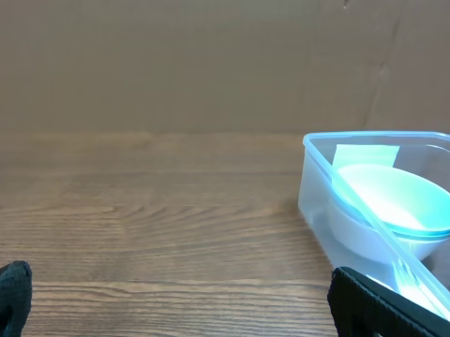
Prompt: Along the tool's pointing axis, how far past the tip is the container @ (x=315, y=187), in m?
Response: About 0.238m along the axis.

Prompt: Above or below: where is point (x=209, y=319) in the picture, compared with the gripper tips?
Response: In the picture, point (x=209, y=319) is below the gripper tips.

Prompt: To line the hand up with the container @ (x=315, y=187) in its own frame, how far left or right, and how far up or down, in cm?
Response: Shift 15.5cm right and 10.3cm down.

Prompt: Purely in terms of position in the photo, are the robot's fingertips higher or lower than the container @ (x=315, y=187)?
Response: In the photo, the robot's fingertips appear lower than the container @ (x=315, y=187).

